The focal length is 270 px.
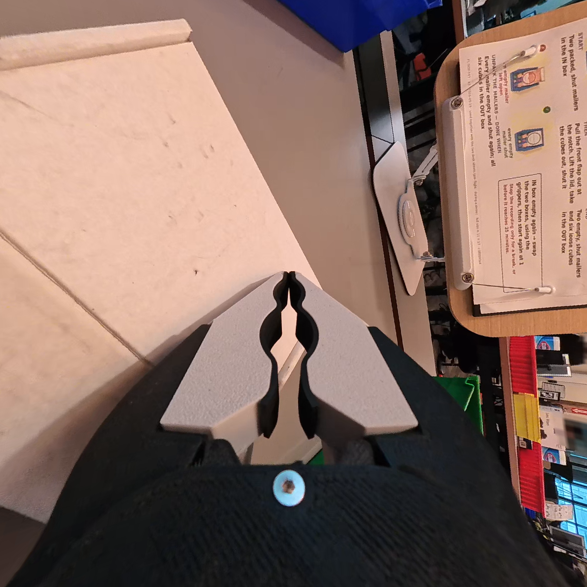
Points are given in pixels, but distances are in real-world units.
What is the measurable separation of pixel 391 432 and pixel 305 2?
1.151 ft

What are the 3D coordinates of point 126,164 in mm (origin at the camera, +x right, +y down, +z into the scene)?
(-59, -45, 95)

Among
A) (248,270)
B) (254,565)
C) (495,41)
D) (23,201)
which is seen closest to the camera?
(254,565)

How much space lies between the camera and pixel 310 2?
0.25 metres

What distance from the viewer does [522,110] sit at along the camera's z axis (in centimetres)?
30.2

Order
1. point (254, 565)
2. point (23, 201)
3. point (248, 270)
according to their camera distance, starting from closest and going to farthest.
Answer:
point (254, 565), point (23, 201), point (248, 270)

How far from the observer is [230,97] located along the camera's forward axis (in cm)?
20.0

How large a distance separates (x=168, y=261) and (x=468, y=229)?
0.32m

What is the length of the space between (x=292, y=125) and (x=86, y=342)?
9.79 inches

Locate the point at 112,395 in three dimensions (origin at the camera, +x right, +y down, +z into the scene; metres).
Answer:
(-0.062, 0.035, 0.091)

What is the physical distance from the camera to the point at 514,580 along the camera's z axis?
0.04 meters

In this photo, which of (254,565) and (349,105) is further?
(349,105)

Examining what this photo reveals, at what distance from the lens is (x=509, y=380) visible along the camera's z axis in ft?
4.76

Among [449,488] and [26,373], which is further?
[26,373]

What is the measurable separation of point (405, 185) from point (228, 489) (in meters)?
0.53

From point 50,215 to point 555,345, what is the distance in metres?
2.33

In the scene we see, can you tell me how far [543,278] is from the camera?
1.028ft

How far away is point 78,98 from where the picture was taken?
86mm

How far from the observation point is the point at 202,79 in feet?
0.40

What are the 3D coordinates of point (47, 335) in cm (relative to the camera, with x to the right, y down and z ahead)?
(-7.3, 1.3, 7.9)

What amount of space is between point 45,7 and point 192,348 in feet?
0.56

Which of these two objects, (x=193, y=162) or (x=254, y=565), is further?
(x=193, y=162)

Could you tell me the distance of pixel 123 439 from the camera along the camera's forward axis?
0.195 ft
